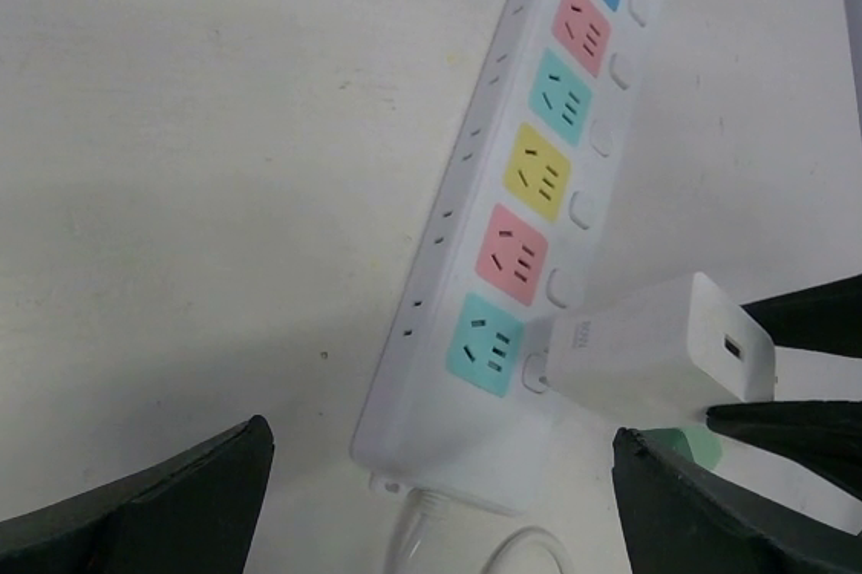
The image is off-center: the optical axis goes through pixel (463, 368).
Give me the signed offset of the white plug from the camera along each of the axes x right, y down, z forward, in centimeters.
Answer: (5.9, -0.4, 17.4)
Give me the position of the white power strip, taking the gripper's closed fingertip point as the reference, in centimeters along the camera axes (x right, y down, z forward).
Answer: (0.3, 0.3, 8.6)
